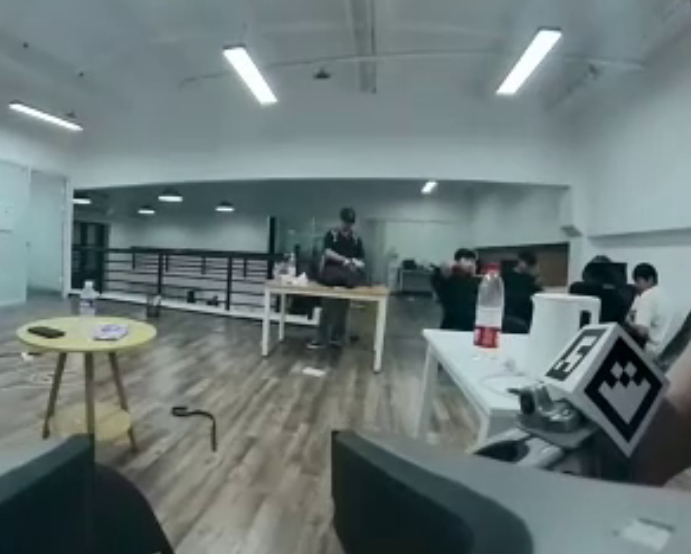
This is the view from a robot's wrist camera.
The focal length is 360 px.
Input: camera to the point at (185,472) distance pls
Round it.
Output: 5 feet
Input: Of the two, the point at (346,147) and the point at (412,195), which is closest to the camera?
Output: the point at (346,147)
Input: Estimate, in the real 3D scene, the distance from the point at (346,147) to the point at (53,285). Round it.
Output: 17 feet
Input: Could you estimate how far the point at (223,192) is from the camera? Round it.
Output: 17 feet
Input: Check if the point at (164,155) is closer to camera than the point at (150,522). Return a boolean.
Output: false
Input: From the point at (223,192), how far is the point at (412,195)? Round it.
Output: 9 feet
